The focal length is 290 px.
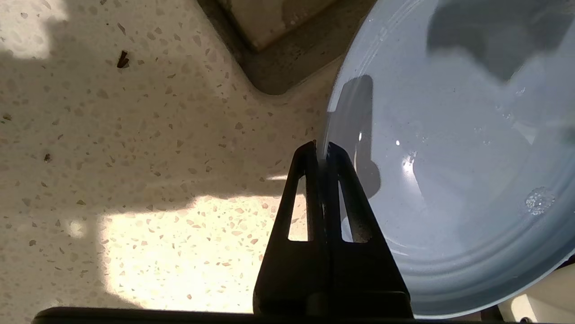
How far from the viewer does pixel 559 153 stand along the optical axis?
174 millimetres

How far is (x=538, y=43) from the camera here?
0.144 metres

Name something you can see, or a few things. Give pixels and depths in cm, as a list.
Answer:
- light-blue plate (449, 157): 16.0 cm

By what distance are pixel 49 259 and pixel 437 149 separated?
217 mm

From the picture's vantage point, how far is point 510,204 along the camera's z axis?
0.595 ft

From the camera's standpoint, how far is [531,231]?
0.182 metres

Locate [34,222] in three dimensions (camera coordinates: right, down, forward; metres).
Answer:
(-0.129, 0.028, 0.145)

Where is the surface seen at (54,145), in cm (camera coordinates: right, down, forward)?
(-10.9, -1.0, 13.3)

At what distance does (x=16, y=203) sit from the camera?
0.139 meters

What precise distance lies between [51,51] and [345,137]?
131 millimetres

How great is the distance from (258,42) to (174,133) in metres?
0.216

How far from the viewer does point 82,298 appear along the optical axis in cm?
16.6

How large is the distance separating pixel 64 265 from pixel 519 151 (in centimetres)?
26.7

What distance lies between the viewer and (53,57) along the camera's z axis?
0.120 meters

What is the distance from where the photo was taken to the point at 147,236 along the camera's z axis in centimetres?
15.9
